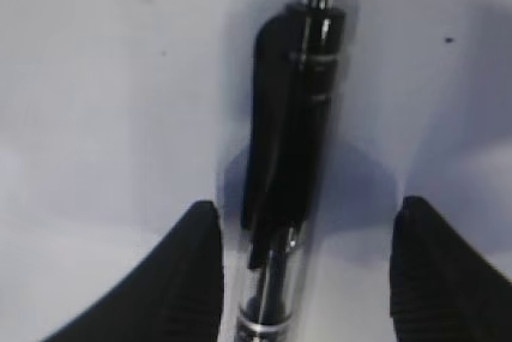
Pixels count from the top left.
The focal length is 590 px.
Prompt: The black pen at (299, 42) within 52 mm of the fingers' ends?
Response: yes

